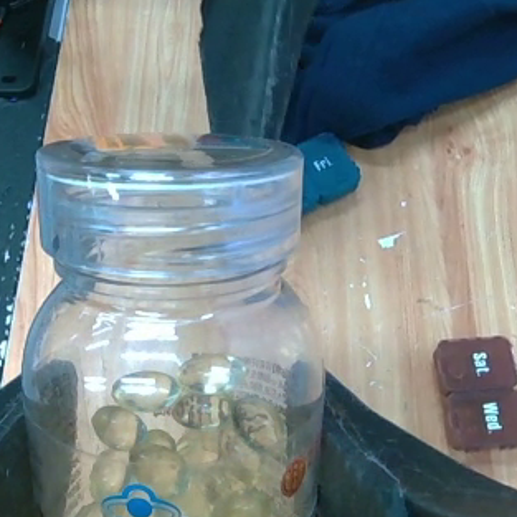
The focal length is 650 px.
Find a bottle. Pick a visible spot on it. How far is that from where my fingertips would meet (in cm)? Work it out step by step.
Where the fingertips would meet: pixel (182, 374), depth ≈ 14.9 cm
Bottle: pixel (175, 375), depth ≈ 8.4 cm
Forward = object depth - fingertip depth = 8.4 - 14.9 = -6.5 cm
Right of the fingertips ≈ 0.2 cm
Down from the fingertips ≈ -0.8 cm
Straight-line distance = √(forward² + right² + down²) = √((-6.5)² + 0.2² + (-0.8)²) = 6.6 cm
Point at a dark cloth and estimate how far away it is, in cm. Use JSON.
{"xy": [443, 4], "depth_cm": 37.9}
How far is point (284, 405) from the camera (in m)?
0.090
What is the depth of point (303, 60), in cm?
40.9
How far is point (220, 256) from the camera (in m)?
0.083
